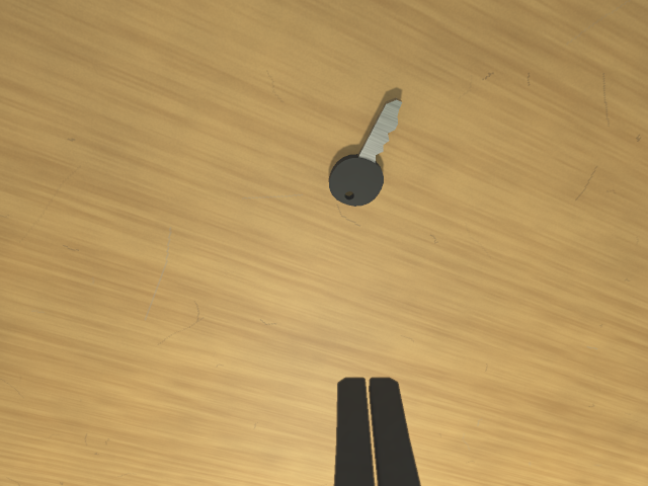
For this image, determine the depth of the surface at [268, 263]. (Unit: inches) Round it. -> 9 in.
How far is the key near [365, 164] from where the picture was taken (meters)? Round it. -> 0.21 m.
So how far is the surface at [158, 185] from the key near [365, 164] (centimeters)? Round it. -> 8 cm.
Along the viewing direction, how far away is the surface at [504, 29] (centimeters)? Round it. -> 19 cm.
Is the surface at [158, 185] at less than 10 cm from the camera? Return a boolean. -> False
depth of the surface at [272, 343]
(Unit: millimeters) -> 270 mm.
